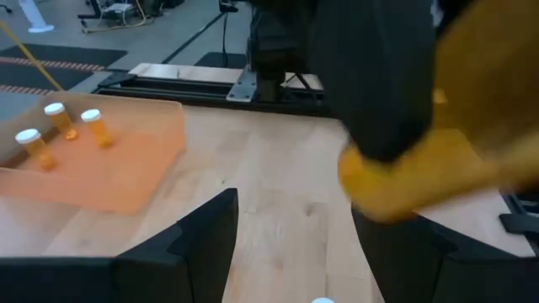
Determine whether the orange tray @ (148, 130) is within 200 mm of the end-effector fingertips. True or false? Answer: false
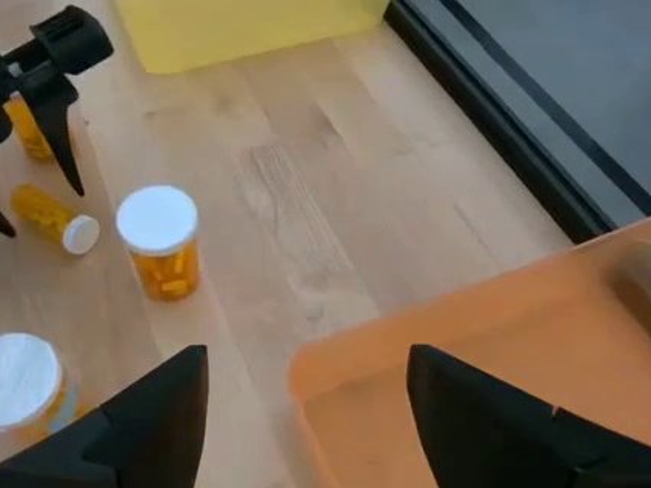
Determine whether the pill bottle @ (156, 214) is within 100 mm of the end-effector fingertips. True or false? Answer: false
